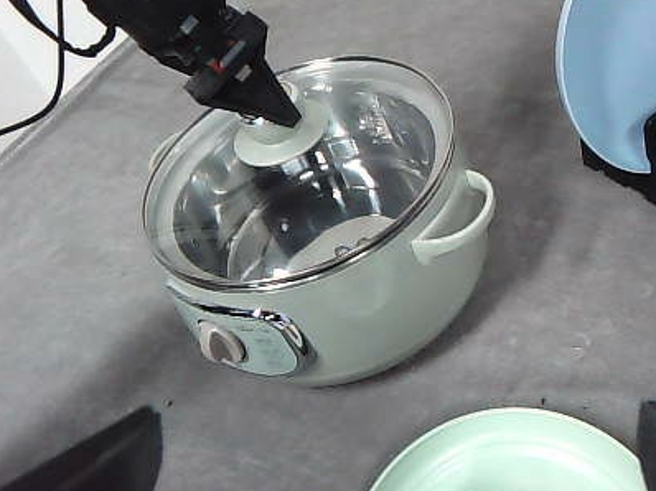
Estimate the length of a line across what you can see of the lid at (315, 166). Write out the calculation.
Physical size ≈ 24.1 cm
Edge pixels: (155, 254), (444, 96)
Apparent size = √((444 - 155)² + (254 - 96)²) = 329 px
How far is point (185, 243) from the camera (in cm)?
56.3
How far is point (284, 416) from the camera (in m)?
0.570
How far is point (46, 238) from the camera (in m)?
0.804
